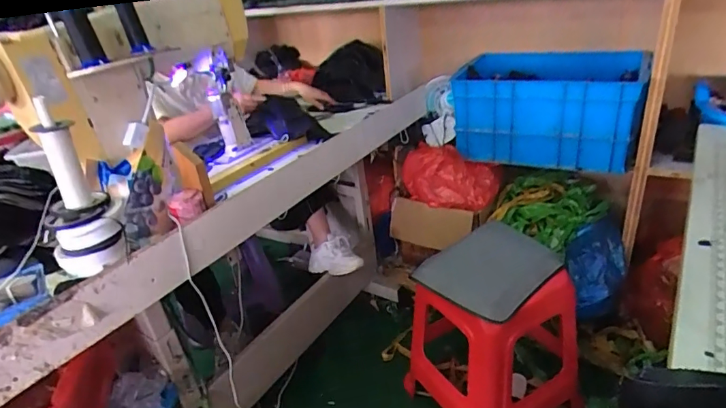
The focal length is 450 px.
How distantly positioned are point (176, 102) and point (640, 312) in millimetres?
1851

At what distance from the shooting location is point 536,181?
5.136 ft

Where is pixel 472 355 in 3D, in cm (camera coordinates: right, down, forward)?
(27.7, 38.1, 114.1)

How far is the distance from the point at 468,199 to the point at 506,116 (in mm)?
345

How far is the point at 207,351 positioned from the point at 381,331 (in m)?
0.669

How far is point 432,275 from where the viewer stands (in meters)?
1.216

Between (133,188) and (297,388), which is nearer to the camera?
(133,188)

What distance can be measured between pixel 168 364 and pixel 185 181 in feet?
1.487

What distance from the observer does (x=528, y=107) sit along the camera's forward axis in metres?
1.249

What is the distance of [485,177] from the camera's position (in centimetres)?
156.4

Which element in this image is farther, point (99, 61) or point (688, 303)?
point (99, 61)

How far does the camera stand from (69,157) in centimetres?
75.8

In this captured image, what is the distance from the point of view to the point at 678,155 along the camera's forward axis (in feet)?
4.125

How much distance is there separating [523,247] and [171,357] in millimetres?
937

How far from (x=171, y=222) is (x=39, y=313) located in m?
0.286

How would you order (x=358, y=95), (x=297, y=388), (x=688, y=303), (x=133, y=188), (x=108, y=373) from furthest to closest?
(x=358, y=95)
(x=297, y=388)
(x=108, y=373)
(x=133, y=188)
(x=688, y=303)

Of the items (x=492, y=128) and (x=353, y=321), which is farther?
(x=353, y=321)

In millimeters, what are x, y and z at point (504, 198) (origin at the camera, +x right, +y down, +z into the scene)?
(501, -20, 1599)

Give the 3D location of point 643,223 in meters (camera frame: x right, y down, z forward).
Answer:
(0.924, 0.064, 1.494)

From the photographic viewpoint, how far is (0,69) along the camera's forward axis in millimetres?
914

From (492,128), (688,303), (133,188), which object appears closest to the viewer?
(688,303)

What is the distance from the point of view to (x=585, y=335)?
1460 millimetres

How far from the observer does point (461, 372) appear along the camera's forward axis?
4.921 feet
